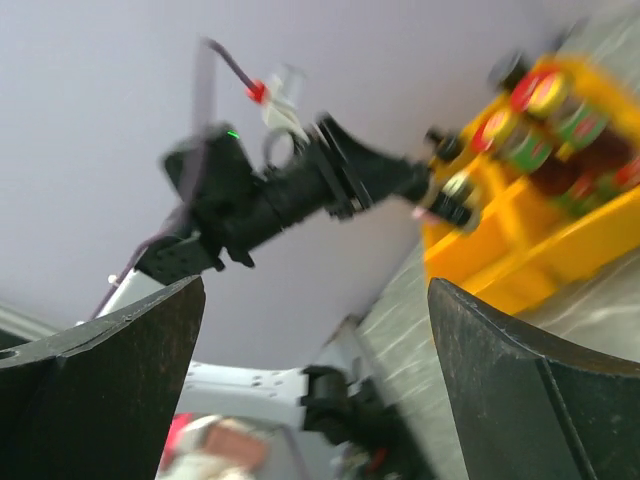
Now determine: the long yellow tray or the small dark bottle located at [447, 144], which is farther from the camera?
=> The small dark bottle is the more distant one.
how wide would u say the small dark bottle located at [447, 144] is
=> Close to 4.1 cm.
Give the true size of the small dark bottle located at [447, 144] along its longest axis.
=> Looks like 6.6 cm.
